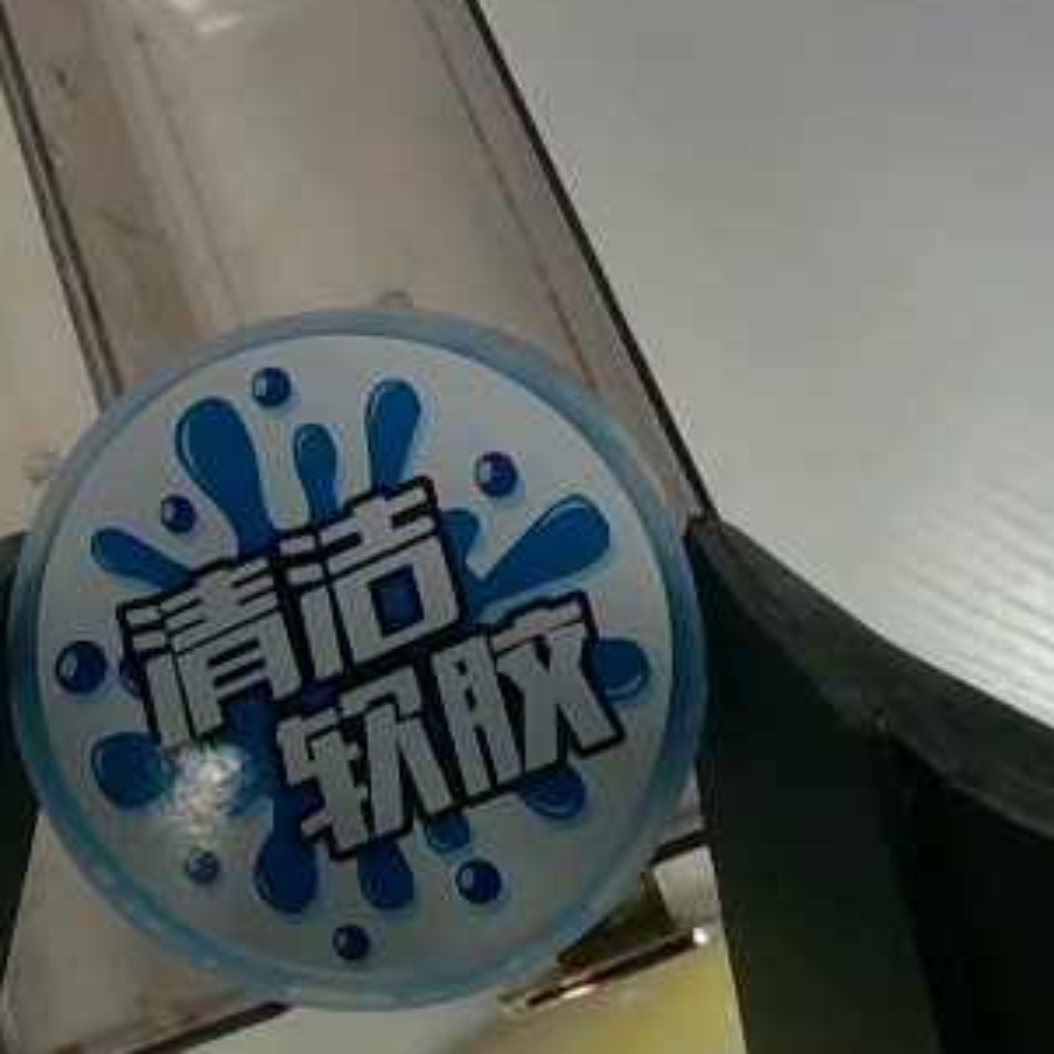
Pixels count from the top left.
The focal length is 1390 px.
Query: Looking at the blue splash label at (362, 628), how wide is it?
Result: 5.8 cm
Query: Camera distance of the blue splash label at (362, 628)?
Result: 11.9 cm
